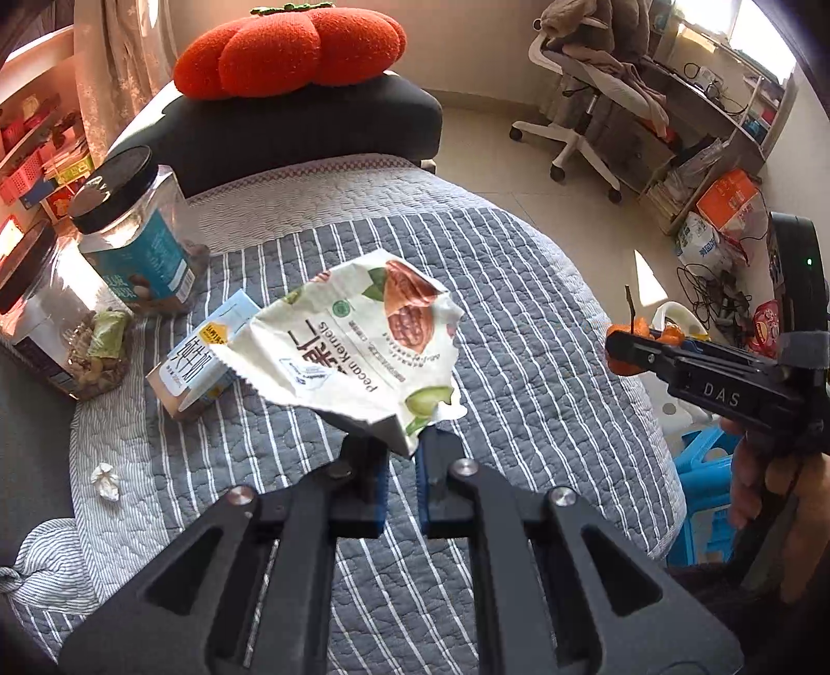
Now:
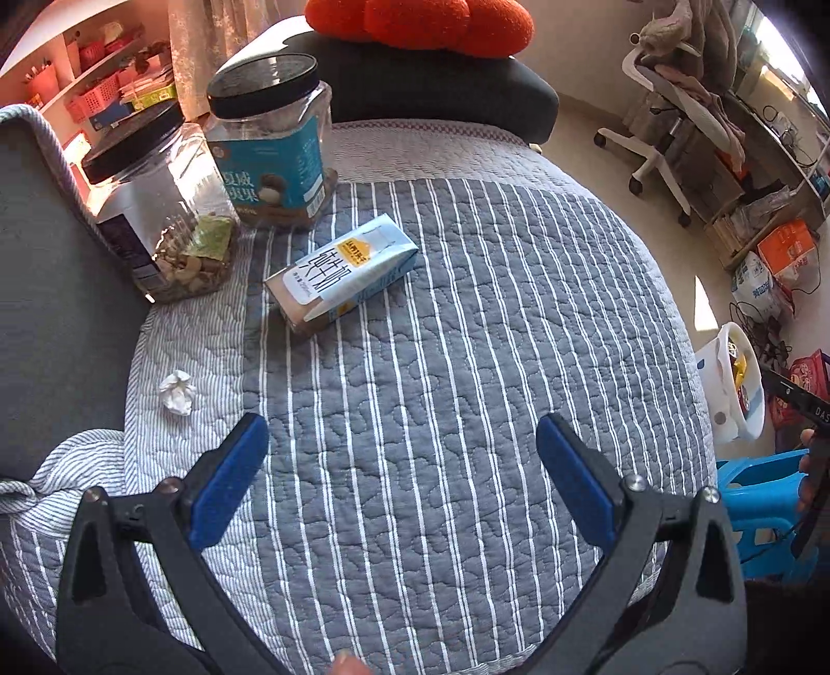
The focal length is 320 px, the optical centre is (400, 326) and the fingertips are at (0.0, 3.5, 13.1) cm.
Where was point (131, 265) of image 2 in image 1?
[48, 374]
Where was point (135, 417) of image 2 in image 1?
[80, 505]
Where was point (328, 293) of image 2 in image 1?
[194, 382]
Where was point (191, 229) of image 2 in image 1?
[92, 329]
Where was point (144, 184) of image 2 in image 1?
[46, 296]
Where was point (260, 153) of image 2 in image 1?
[120, 258]
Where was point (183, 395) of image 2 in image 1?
[109, 484]
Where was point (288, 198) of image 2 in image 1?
[155, 292]
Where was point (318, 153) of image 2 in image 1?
[173, 242]
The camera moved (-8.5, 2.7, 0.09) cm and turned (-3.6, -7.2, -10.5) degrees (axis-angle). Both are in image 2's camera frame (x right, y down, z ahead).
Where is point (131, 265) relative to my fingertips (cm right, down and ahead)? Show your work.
Same point in image 1: (48, 374)
Lens distortion: too large to triangulate
Depth: about 19.6 cm
Right of the camera: about -22.9 cm
Down from the camera: about -5.2 cm
From the fingertips = (right, down, depth) - fingertips = (-22.9, -5.2, 19.6) - (0.0, 3.5, 13.1) = (-22.9, -8.7, 6.5) cm
Between the fingers? no
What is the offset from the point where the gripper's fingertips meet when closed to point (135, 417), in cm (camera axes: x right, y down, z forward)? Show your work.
Same point in image 1: (80, 505)
Lens distortion: too large to triangulate
Depth: about 18.9 cm
Right of the camera: about -22.1 cm
Down from the camera: about 7.6 cm
From the fingertips = (right, down, depth) - fingertips = (-22.1, 7.6, 18.9) - (0.0, 3.5, 13.1) = (-22.1, 4.1, 5.8) cm
Between the fingers? no
